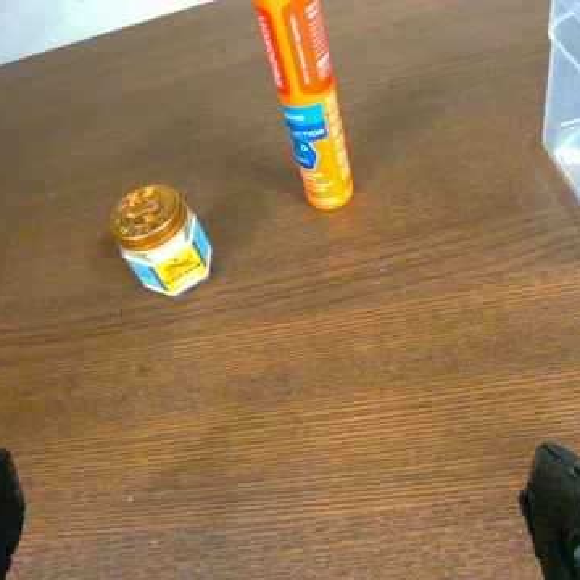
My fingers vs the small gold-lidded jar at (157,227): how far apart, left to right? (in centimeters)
6.1 centimeters left
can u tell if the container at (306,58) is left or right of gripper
Right
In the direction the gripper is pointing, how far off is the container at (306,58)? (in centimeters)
18.6 centimeters
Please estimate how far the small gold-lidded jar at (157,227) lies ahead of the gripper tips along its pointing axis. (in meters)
0.178 meters
